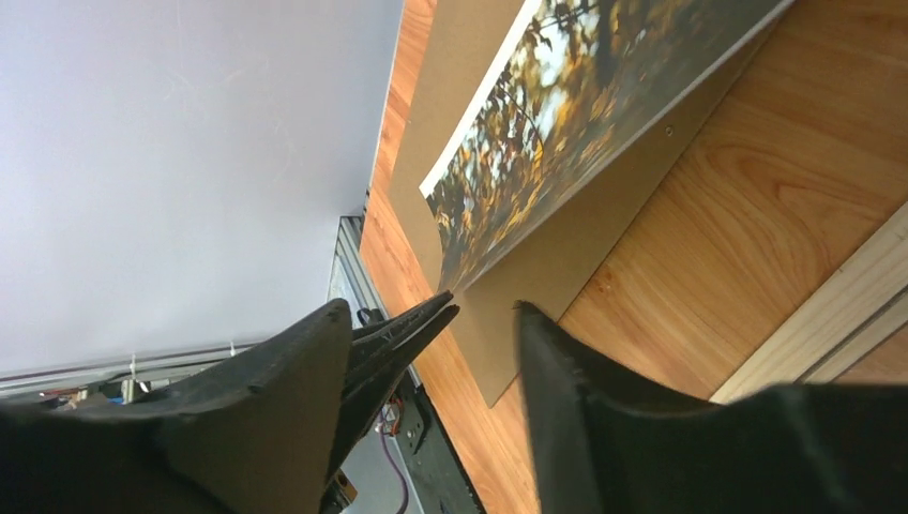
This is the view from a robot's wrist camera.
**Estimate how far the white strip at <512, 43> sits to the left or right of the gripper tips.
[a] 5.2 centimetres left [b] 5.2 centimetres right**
b

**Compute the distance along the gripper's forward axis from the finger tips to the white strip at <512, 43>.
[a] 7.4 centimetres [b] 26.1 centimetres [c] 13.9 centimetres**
b

